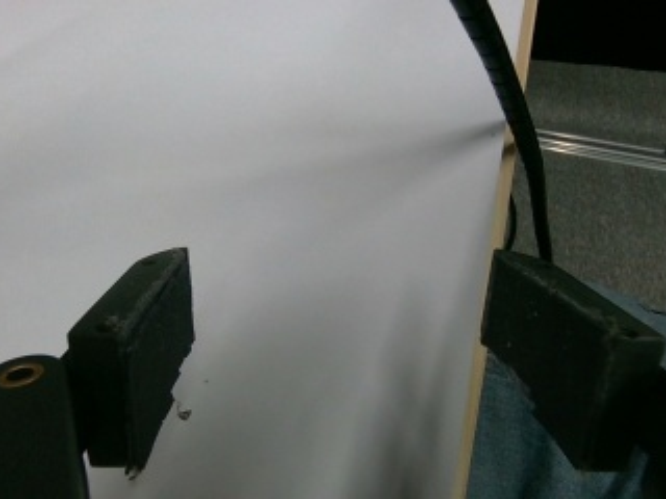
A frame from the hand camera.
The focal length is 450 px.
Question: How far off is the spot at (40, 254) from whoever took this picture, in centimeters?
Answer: Roughly 18.4 centimeters.

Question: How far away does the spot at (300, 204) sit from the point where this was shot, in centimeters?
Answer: Roughly 20.4 centimeters from the viewpoint.

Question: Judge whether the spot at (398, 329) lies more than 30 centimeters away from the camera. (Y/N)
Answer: N

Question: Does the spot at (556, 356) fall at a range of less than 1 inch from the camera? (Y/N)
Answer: N

